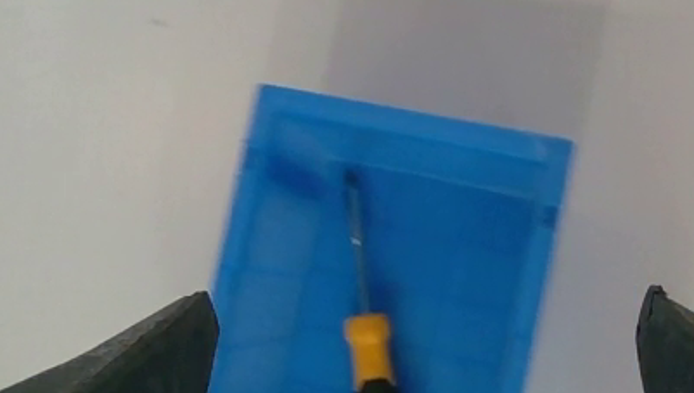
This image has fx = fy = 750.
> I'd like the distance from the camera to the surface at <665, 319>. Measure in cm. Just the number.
12.6
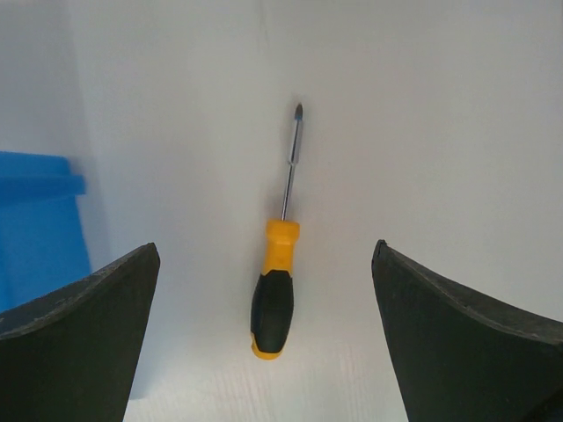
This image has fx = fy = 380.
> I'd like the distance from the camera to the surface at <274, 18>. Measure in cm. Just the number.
28.3
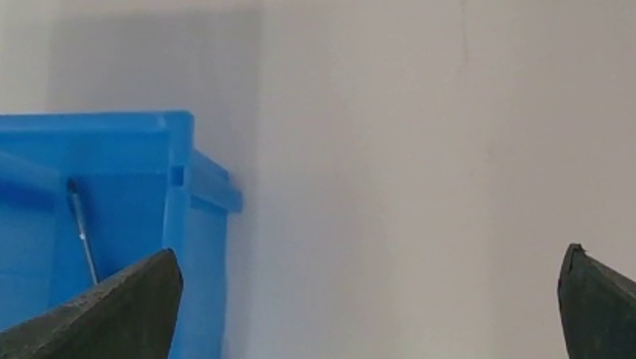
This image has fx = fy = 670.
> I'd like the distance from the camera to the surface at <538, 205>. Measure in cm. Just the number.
43.9
